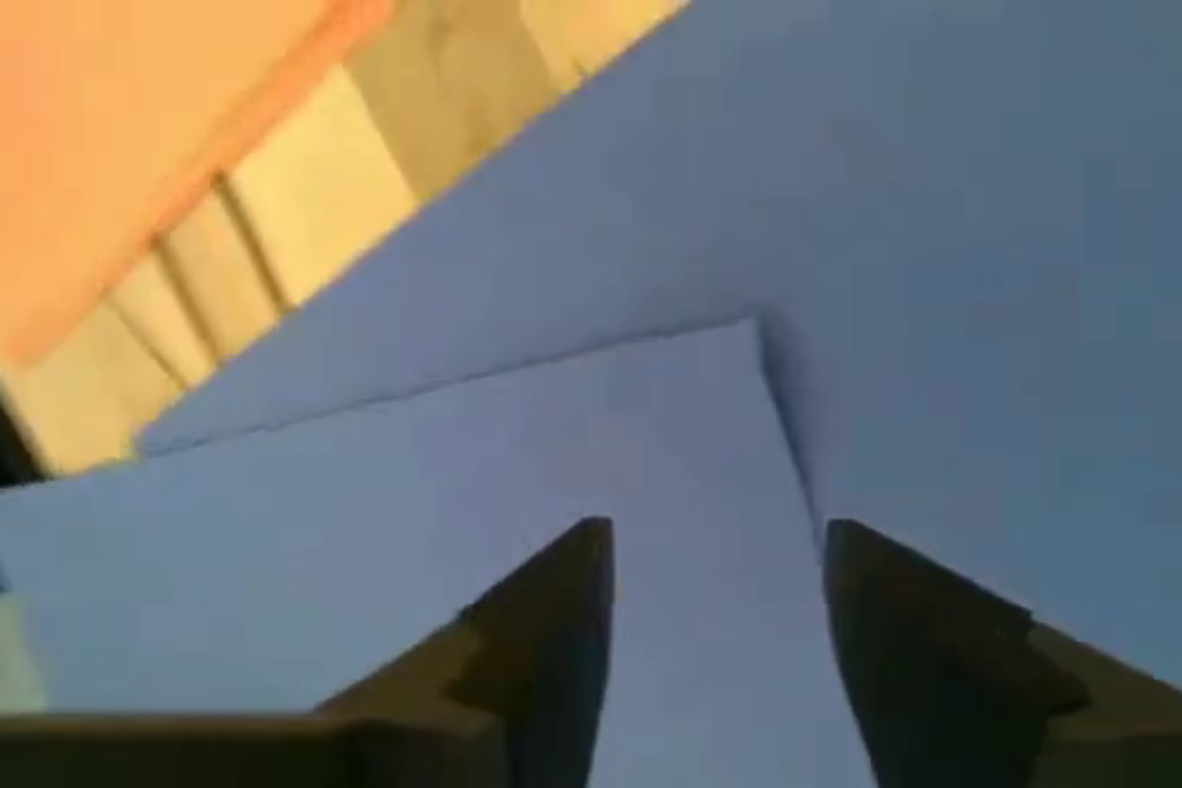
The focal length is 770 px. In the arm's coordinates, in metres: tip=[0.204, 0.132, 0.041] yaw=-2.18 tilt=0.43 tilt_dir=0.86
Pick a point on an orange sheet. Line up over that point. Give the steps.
Orange sheet: pixel (93, 102)
Where the gripper would land: (822, 445)
Error right in the picture: about -0.202 m
Error up in the picture: about 0.070 m
Picture right, in the arm's axes = (cos(yaw), sin(yaw)) = (cos(-2.18), sin(-2.18)) = (-0.572, -0.820)
Picture up, in the arm's axes = (-sin(yaw), cos(yaw)) = (0.820, -0.572)
Move = error right * picture right + error up * picture up = -0.202 * (-0.572, -0.820) + 0.070 * (0.820, -0.572) = (0.173, 0.126) m
Target = tip + move = (0.204, 0.132) + (0.173, 0.126) = (0.377, 0.258) m
Distance to move = sqrt(0.173^2 + 0.126^2) = 0.214 m
Lined up before moving (within 0.02 m)? 0.214 >= 0.02, so no
